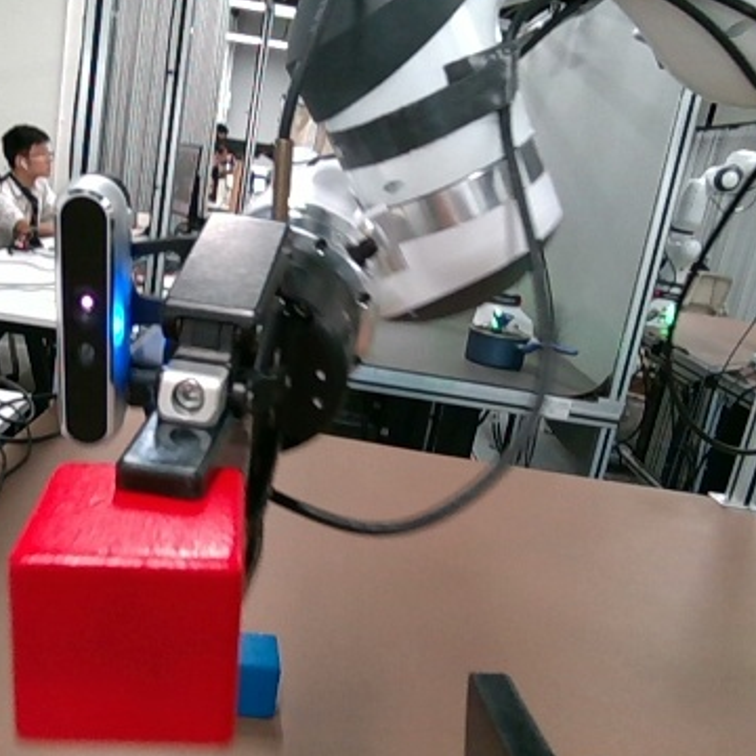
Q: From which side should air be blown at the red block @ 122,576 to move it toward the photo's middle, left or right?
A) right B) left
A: B
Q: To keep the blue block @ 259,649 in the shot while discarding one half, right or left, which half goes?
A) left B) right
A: B
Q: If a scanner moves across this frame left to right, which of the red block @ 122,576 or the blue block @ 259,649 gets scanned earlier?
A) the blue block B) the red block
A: B
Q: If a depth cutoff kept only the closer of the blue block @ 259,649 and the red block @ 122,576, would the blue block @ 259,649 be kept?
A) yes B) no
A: B
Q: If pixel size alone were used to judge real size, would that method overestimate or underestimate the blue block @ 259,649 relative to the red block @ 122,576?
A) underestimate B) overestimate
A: A
